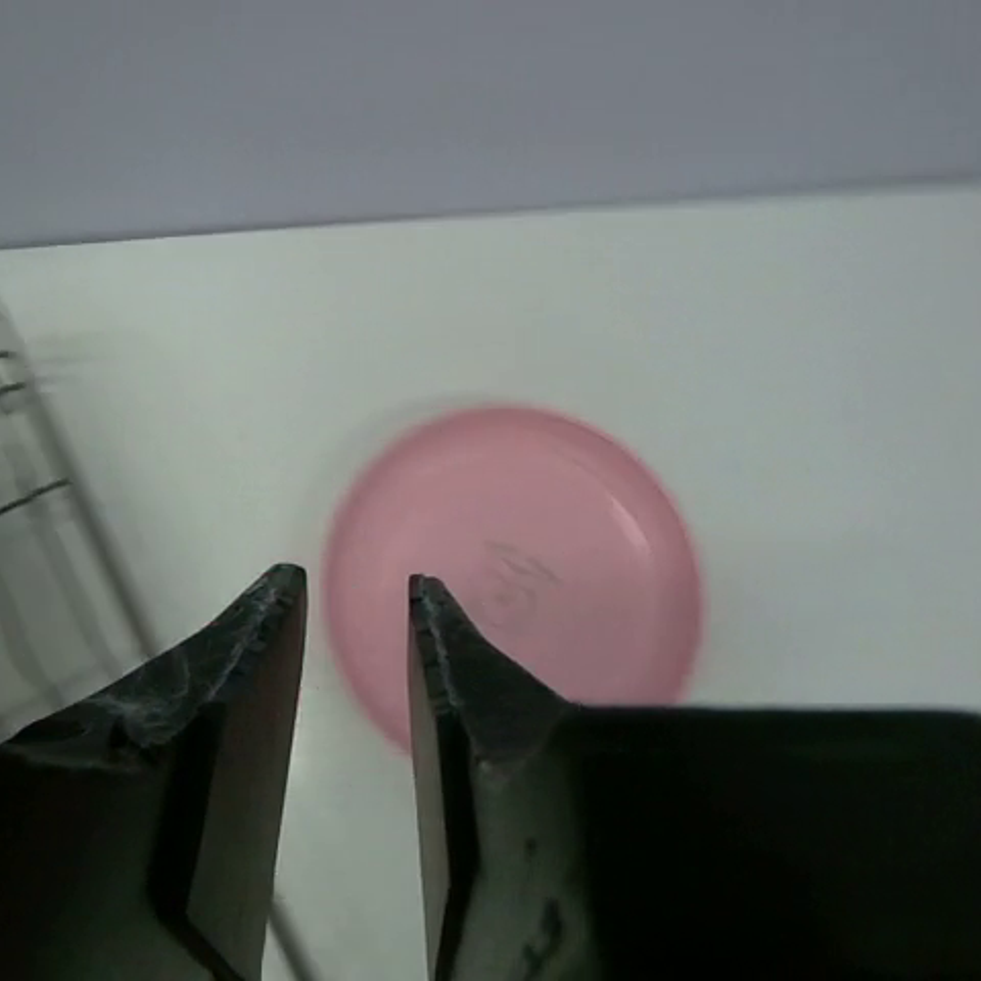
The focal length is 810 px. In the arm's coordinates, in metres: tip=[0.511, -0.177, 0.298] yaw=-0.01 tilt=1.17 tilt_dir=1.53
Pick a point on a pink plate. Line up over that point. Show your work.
Pink plate: pixel (550, 532)
Where the gripper would land: (337, 680)
Error right in the picture ≈ 0.112 m
Error up in the picture ≈ 0.080 m
Picture right, in the arm's axes = (cos(yaw), sin(yaw)) = (cos(-0.01), sin(-0.01)) = (1.000, -0.010)
Picture up, in the arm's axes = (-sin(yaw), cos(yaw)) = (0.010, 1.000)
Move = error right × picture right + error up × picture up = 0.112 × (1.000, -0.010) + 0.080 × (0.010, 1.000) = (0.113, 0.079) m
Goal = tip + move = (0.511, -0.177) + (0.113, 0.079) = (0.624, -0.098) m
Length of the move = √(0.113² + 0.079²) = 0.138 m
Lined up before the move (within 0.02 m)? 0.138 ≥ 0.02, so no
